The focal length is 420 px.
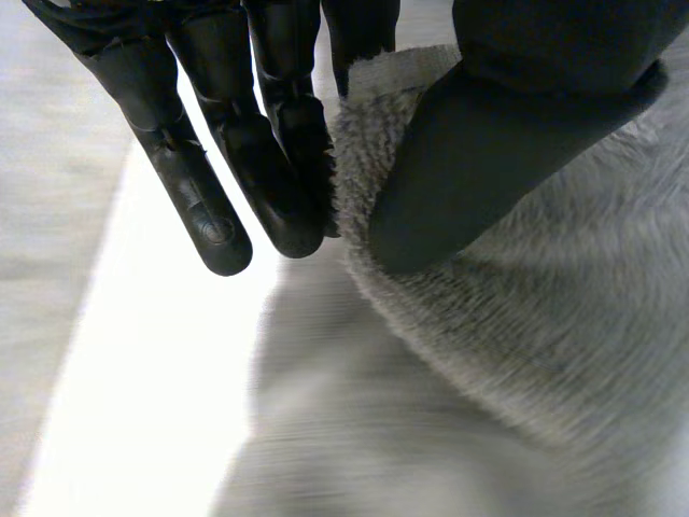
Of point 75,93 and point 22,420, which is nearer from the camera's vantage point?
point 22,420

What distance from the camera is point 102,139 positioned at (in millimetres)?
689

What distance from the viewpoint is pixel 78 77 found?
26.78 inches

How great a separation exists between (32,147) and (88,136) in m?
0.083

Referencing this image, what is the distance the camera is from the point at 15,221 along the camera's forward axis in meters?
0.575

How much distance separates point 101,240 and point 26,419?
0.262 m

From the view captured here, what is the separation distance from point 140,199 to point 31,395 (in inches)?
11.63

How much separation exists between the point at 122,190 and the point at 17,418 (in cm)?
35.2

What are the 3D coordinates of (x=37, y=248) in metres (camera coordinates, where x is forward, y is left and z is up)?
(0.586, 0.432, 0.019)

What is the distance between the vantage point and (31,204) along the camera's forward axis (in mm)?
594

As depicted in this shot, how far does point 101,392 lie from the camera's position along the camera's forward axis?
0.479 meters

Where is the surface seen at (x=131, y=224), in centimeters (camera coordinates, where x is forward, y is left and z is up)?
(60.0, 30.5, 5.4)

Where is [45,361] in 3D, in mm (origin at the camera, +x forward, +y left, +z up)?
(564, 404, -134)

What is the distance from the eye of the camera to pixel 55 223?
0.610 metres

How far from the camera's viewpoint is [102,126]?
0.693m

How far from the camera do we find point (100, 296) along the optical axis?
1.895 feet

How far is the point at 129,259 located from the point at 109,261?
68 mm

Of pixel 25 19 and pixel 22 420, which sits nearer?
pixel 22 420

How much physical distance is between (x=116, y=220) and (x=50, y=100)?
0.687 ft

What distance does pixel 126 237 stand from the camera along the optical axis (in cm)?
59.6
